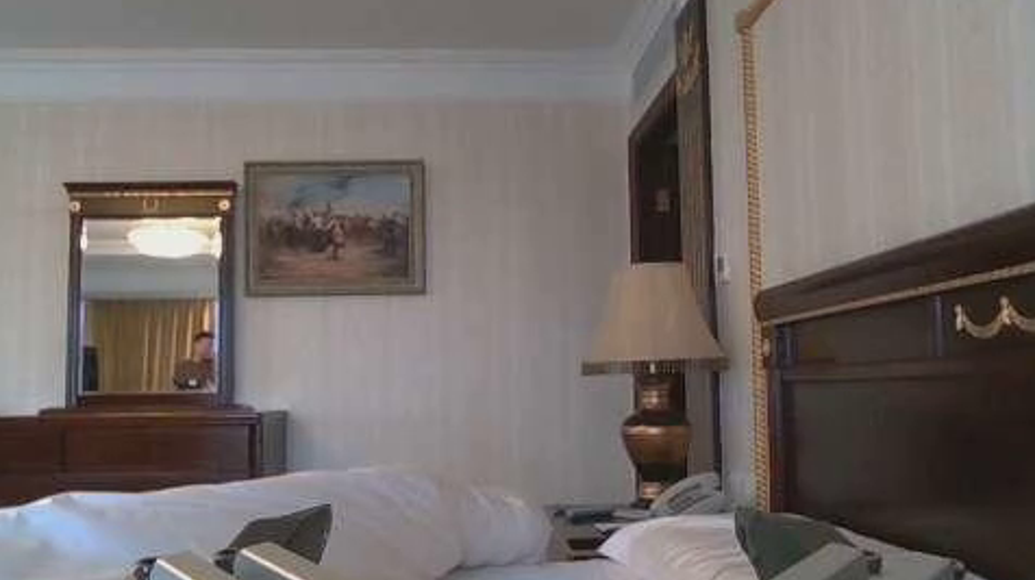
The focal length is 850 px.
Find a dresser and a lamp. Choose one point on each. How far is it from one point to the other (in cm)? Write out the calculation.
Dresser: pixel (18, 461), depth: about 305.6 cm
Lamp: pixel (651, 331), depth: about 230.8 cm
Gap in the image plane: about 219.2 cm
Depth gap = 305.6 - 230.8 = 74.8 cm
Straight-line distance = sqrt(gap in the image plane^2 + depth gap^2) = sqrt(219.2^2 + 74.8^2) = 231.6 cm
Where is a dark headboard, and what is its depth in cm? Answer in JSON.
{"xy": [1033, 457], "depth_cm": 108.5}
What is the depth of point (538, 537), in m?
1.711
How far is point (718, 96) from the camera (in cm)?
248.9
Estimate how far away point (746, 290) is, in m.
2.248
